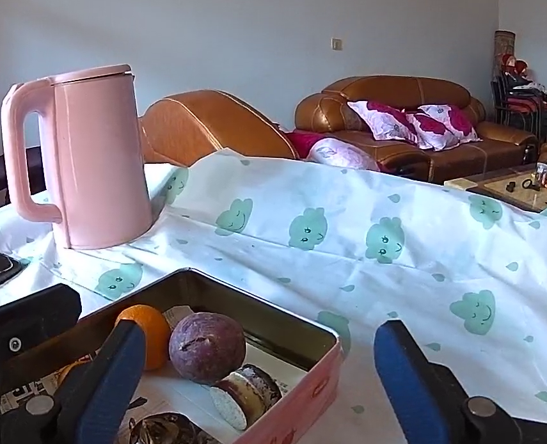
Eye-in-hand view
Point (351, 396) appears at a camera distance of 24 centimetres.
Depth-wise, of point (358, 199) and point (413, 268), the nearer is point (413, 268).
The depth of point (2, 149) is 193 centimetres.
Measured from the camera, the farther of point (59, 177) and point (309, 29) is point (309, 29).
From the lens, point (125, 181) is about 45 centimetres away.
